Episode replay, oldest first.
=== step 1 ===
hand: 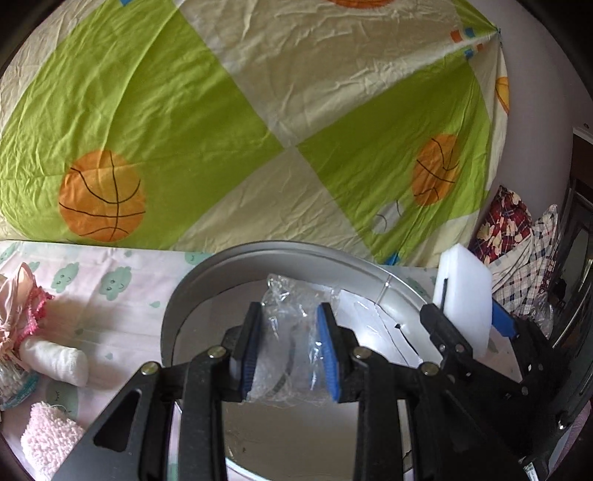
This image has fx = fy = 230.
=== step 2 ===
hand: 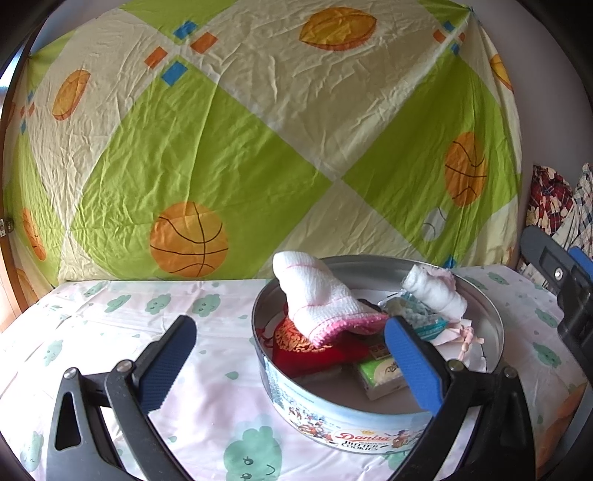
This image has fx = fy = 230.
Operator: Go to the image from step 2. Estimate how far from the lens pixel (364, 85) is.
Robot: approx. 11.0 in
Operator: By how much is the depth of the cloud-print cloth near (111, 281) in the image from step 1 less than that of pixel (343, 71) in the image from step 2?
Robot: 1.6 in
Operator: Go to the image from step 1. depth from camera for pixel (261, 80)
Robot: approx. 7.8 in
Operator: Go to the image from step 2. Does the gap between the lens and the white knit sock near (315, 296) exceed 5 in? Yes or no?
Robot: yes
